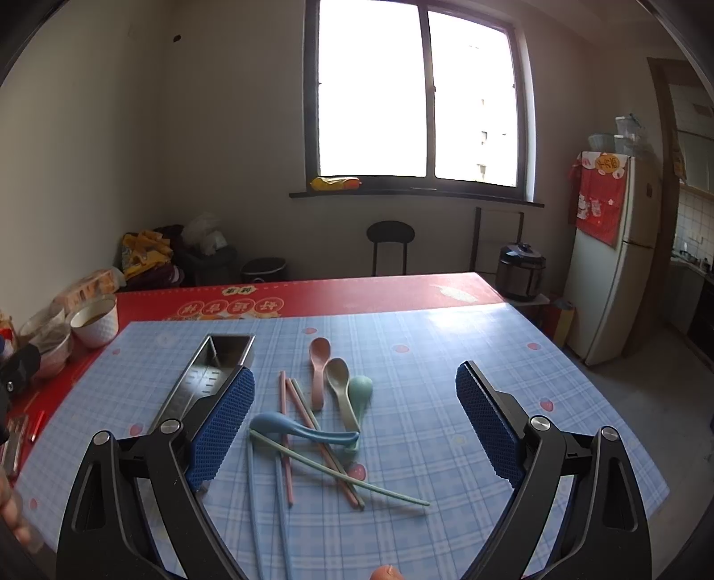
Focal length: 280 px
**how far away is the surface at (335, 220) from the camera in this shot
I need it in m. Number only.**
1.40

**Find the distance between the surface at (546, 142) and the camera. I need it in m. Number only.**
1.25

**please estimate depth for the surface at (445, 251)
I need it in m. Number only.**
1.52

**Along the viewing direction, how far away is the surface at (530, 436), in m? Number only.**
0.06

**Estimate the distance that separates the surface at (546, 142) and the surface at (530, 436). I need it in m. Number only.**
1.99

